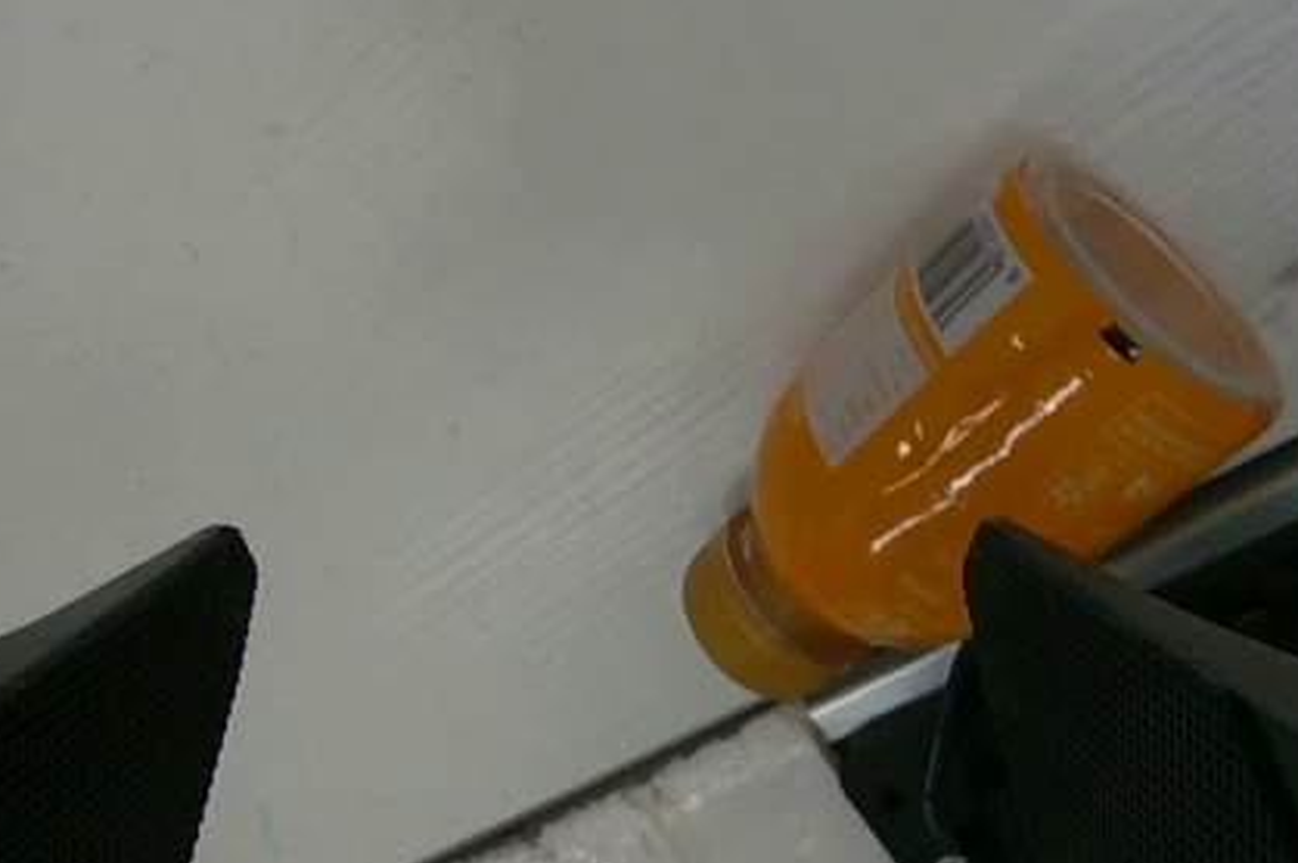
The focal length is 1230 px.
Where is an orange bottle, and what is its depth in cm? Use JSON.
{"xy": [989, 429], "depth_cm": 20.1}
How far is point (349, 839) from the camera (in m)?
0.355
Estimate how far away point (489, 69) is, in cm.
26.9
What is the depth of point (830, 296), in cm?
26.6
